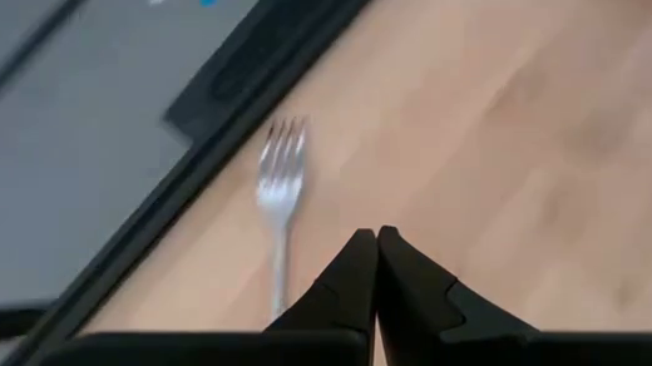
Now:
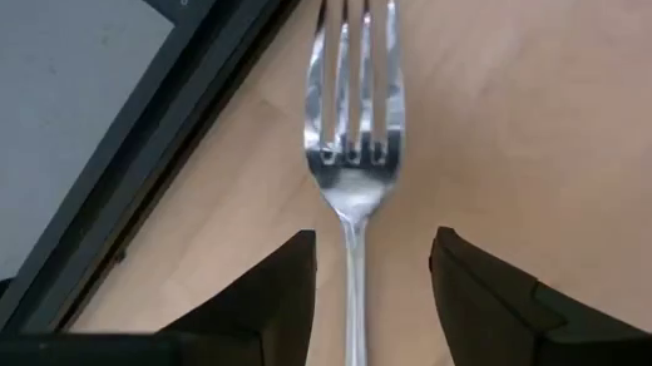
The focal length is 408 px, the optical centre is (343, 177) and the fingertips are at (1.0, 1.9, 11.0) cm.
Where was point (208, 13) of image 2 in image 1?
[217, 131]
